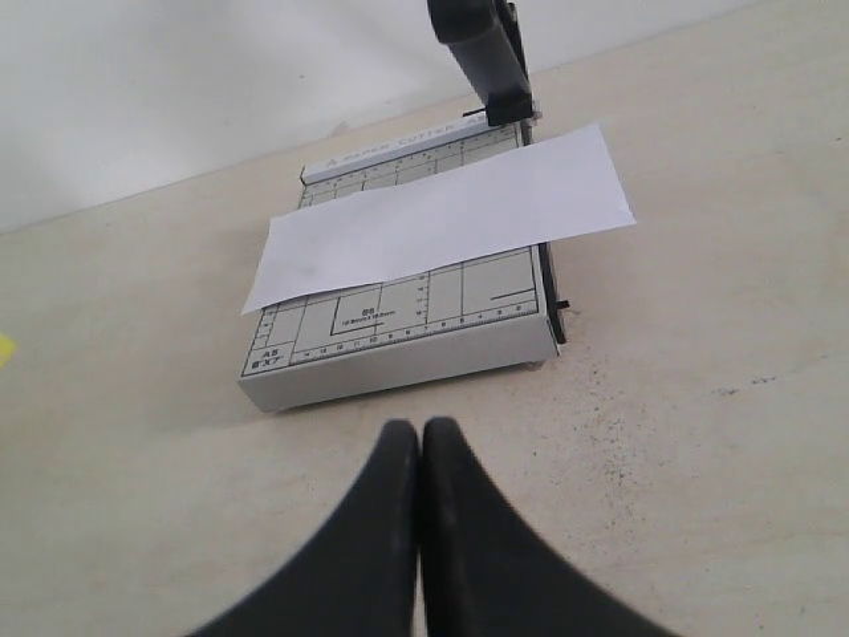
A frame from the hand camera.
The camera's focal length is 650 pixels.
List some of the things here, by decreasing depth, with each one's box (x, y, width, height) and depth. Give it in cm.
1. white paper sheet: [243, 125, 392, 188], 38.4 cm
2. gray paper cutter: [239, 106, 326, 305], 33.6 cm

